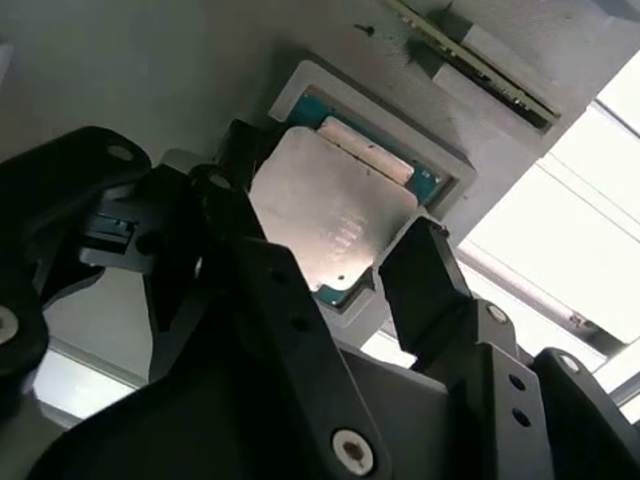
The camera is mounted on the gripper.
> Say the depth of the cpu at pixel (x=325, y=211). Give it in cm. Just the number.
14.8
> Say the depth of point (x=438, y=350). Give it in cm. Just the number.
12.0
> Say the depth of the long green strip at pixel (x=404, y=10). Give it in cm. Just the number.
12.3
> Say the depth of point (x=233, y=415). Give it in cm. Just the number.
7.2
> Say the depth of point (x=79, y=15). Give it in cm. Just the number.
13.3
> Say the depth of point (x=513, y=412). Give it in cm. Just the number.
8.9
